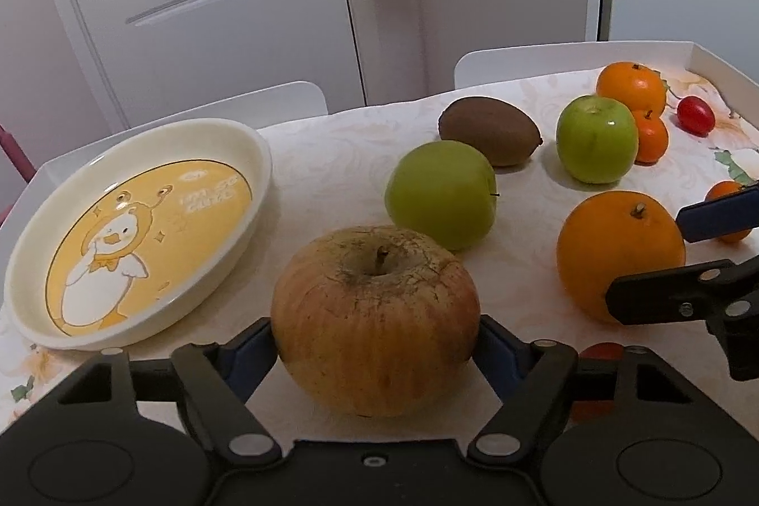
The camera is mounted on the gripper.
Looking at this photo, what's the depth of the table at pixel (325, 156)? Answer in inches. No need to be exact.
It's 11 in away.
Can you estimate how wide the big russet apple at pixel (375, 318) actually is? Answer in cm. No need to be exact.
Probably around 7 cm.
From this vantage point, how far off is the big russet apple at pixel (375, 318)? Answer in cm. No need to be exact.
Close to 11 cm.
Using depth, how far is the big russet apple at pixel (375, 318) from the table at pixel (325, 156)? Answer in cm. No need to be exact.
Around 19 cm, point to point.
